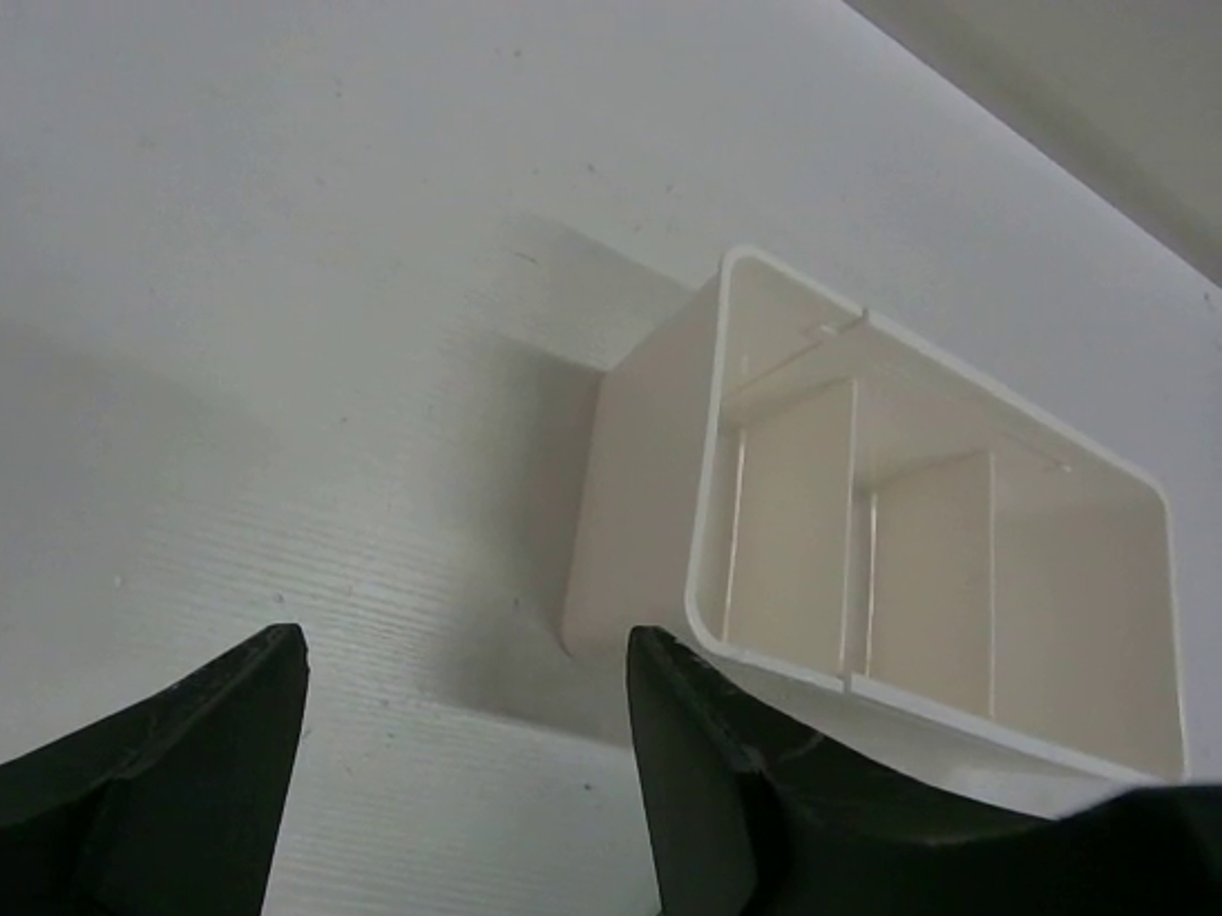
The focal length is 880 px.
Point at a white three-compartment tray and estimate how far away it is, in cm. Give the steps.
Pixel: (905, 557)
Opposite edges: (595, 427), (1173, 630)
Apparent span = sqrt((1173 - 595)^2 + (630 - 427)^2) = 613 px
Physical span: about 26.8 cm
Distance = focal length * physical span / apparent span = 880 * 26.8 / 613 = 38.5 cm
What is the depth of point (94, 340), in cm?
27.6
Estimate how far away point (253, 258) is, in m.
0.307
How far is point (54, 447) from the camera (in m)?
0.264
